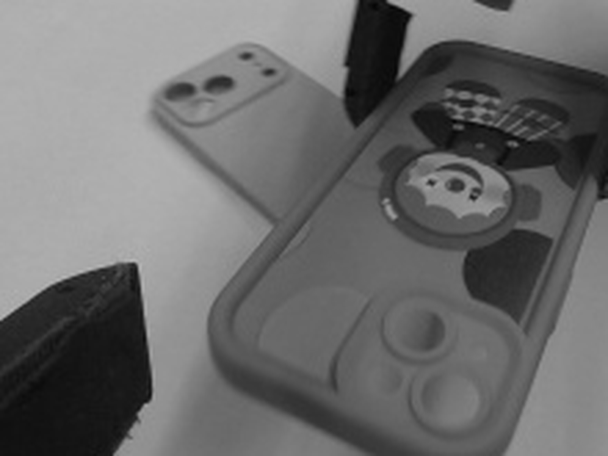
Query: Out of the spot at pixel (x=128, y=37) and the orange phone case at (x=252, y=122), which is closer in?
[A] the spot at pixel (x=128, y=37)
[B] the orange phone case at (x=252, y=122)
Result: [B] the orange phone case at (x=252, y=122)
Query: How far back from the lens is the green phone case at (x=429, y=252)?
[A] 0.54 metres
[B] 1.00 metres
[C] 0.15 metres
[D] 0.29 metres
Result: [C] 0.15 metres
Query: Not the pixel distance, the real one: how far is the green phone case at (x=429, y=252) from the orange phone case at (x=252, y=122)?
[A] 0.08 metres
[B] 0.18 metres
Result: [B] 0.18 metres
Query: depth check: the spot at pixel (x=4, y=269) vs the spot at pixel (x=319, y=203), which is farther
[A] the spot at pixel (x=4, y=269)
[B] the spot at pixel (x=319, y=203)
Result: [A] the spot at pixel (x=4, y=269)
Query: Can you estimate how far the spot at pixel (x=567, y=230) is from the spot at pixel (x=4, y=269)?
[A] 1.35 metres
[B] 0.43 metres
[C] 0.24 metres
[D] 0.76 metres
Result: [C] 0.24 metres
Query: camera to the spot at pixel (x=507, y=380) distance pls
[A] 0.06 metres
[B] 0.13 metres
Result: [B] 0.13 metres
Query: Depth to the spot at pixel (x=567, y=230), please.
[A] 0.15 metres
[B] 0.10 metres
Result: [A] 0.15 metres
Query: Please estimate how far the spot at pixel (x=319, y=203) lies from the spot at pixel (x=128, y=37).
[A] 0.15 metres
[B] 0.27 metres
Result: [B] 0.27 metres
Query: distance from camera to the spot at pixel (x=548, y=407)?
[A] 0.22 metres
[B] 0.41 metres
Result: [A] 0.22 metres
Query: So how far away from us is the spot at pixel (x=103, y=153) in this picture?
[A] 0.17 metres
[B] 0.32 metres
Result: [B] 0.32 metres
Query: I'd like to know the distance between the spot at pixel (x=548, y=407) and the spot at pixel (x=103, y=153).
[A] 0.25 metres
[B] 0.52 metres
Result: [A] 0.25 metres
